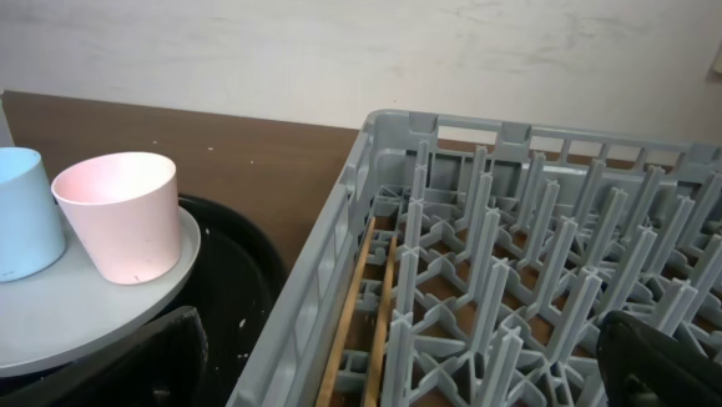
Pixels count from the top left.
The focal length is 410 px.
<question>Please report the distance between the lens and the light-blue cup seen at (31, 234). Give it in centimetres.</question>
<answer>Around 30.6 cm</answer>
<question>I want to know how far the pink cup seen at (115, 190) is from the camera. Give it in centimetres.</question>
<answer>Around 32.0 cm</answer>
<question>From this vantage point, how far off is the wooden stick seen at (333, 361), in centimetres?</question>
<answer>Around 25.4 cm</answer>
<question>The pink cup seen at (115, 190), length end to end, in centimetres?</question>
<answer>Around 10.1 cm</answer>
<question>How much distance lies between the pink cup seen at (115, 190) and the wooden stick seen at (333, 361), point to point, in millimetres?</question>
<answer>Around 223 mm</answer>
